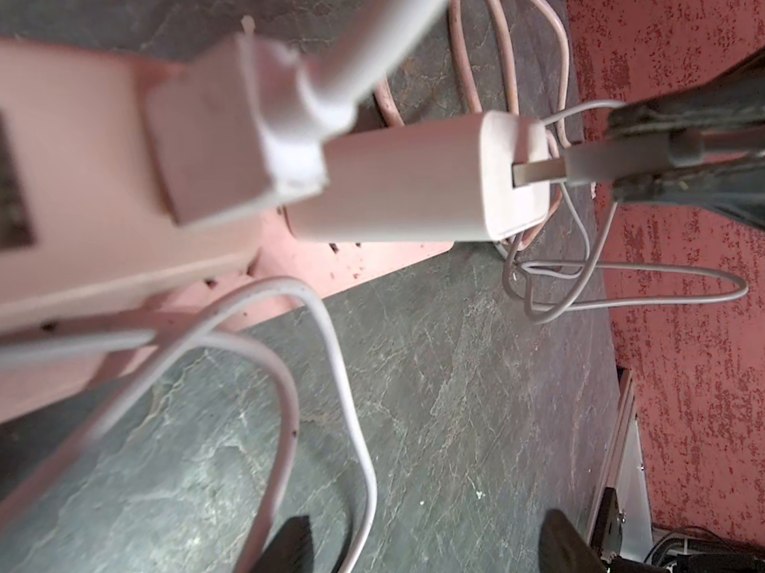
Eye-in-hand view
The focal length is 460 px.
Compared with the jaws, the USB plug at (596, 162) is off to the right.
The along-axis distance from the fingertips to the USB plug at (596, 162) works out to 32 mm.
